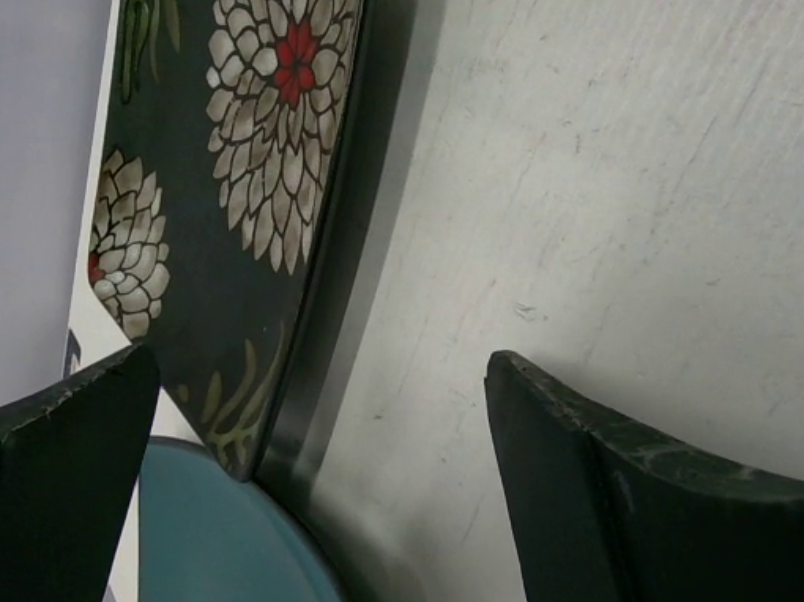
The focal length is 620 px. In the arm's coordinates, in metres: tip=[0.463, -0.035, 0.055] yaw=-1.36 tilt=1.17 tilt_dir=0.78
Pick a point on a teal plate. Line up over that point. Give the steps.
Teal plate: pixel (238, 591)
Going straight down, the gripper lands at: (441, 353)
Gap right in the image: about -0.086 m
Gap up in the image: about -0.095 m
Image right, in the arm's axes = (cos(yaw), sin(yaw)) = (cos(-1.36), sin(-1.36)) = (0.209, -0.978)
Image up, in the arm's axes = (-sin(yaw), cos(yaw)) = (0.978, 0.209)
Move = gap right * image right + gap up * image up = -0.086 * (0.209, -0.978) + (-0.095) * (0.978, 0.209) = (-0.111, 0.064) m
New position = tip + move = (0.463, -0.035) + (-0.111, 0.064) = (0.352, 0.029) m
Distance to move = sqrt((-0.111)^2 + 0.064^2) = 0.128 m
Already lined up (within 0.02 m)? 0.128 >= 0.02, so no
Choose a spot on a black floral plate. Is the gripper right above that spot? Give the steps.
Black floral plate: pixel (243, 16)
Going straight down, the gripper lands at: (441, 353)
Gap right in the image: about -0.092 m
Gap up in the image: about 0.125 m
Image right, in the arm's axes = (cos(yaw), sin(yaw)) = (cos(-1.36), sin(-1.36)) = (0.209, -0.978)
Image up, in the arm's axes = (-sin(yaw), cos(yaw)) = (0.978, 0.209)
Move = gap right * image right + gap up * image up = -0.092 * (0.209, -0.978) + 0.125 * (0.978, 0.209) = (0.103, 0.116) m
New position = tip + move = (0.463, -0.035) + (0.103, 0.116) = (0.566, 0.081) m
Distance to move = sqrt(0.103^2 + 0.116^2) = 0.155 m
Lined up (within 0.02 m)? 0.155 >= 0.02, so no
